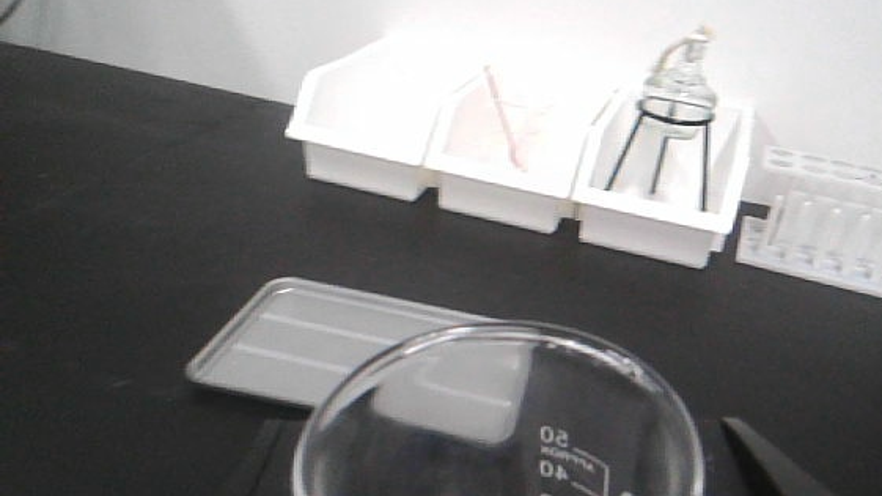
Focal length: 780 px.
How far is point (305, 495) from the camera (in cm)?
9.6
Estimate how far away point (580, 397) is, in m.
0.126
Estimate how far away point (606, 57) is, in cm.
93.3
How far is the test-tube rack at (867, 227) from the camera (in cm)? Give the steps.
Actual span ≈ 12.4 cm
Edges: (853, 289), (881, 171)
Span in the image = sqrt((881 - 853)^2 + (289 - 171)^2) = 121 px
Distance from the camera = focal length * actual span / span in the image = 780 * 12.4 / 121 = 79.9 cm
